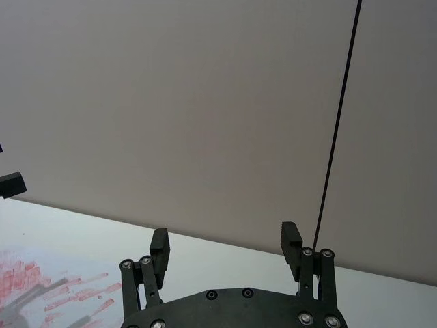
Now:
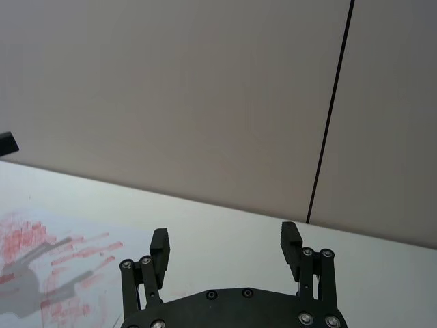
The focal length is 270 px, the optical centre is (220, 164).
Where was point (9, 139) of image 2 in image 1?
[19, 179]
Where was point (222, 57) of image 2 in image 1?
[227, 97]
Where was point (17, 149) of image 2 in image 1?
[25, 190]
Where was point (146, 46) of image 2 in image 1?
[152, 86]
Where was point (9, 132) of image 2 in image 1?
[19, 173]
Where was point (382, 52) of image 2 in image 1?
[379, 95]
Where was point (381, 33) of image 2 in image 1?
[377, 78]
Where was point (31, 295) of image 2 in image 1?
out of view
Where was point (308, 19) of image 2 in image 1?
[309, 64]
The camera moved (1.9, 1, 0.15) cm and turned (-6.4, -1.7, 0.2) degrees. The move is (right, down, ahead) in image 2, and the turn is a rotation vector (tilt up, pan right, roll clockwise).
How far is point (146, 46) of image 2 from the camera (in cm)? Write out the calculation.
Match in image 1: (152, 86)
Lens distortion: small
With the camera's turn undone = (152, 86) rotated by (6.4, 1.7, -0.2) degrees = (158, 53)
Shift in x = 158 − 146 = 12 px
Pixels from centre = 158 − 220 = -62 px
Depth = (focal length × move right − pixels from centre × move ahead) / shift = (270 × 1.9 − (-62) × 0.15) / 12 = (513 − (-9.3)) / 12 = 522.3 / 12 = 43.5 cm
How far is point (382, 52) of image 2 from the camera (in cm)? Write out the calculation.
Match in image 1: (379, 95)
Lens distortion: small
With the camera's turn undone = (379, 95) rotated by (6.4, 1.7, -0.2) degrees = (396, 60)
Shift in x = 396 − 382 = 14 px
Pixels from centre = 396 − 220 = 176 px
Depth = (focal length × move right − pixels from centre × move ahead) / shift = (270 × 1.9 − 176 × 0.15) / 14 = (513 − 26.4) / 14 = 486.6 / 14 = 34.8 cm
